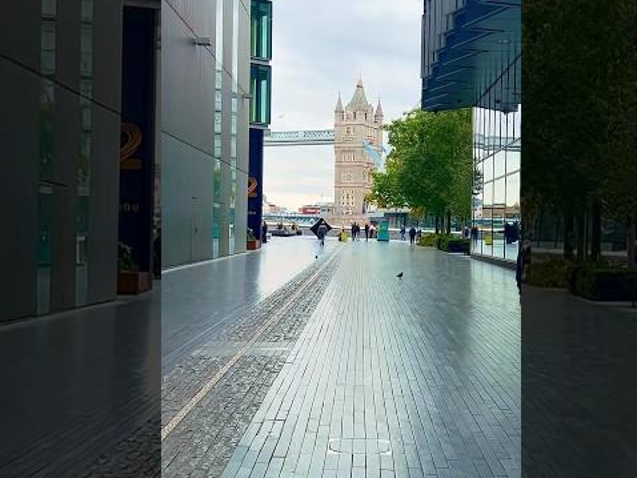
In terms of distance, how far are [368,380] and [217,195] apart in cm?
2898

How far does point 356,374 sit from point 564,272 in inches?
608

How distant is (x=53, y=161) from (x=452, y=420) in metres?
10.5

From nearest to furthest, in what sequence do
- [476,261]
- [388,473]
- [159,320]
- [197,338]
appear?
[388,473]
[197,338]
[159,320]
[476,261]

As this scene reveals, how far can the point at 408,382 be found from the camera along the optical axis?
375 inches

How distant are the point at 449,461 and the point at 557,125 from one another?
16.7m

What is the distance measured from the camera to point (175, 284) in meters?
23.7

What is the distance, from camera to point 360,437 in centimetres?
712

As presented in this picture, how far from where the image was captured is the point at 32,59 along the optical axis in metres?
14.9

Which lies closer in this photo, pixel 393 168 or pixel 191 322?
pixel 191 322

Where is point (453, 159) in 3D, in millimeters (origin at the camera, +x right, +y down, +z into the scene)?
(9233, -5457, 61611)

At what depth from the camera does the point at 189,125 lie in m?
31.8

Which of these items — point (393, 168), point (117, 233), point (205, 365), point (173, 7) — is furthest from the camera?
point (393, 168)

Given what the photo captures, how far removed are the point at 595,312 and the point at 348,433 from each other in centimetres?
1208

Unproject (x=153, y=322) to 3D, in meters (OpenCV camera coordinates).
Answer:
(-2.73, 1.39, 15.20)

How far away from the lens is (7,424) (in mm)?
7467

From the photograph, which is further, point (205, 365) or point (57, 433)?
point (205, 365)

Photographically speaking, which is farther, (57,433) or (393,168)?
(393,168)

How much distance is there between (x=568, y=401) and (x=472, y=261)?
34.3 metres

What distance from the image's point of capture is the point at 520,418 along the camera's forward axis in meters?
7.88

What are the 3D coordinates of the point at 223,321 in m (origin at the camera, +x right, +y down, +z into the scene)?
(-1.58, 1.37, 15.14)

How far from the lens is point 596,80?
67.5 ft

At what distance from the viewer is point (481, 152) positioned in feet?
152
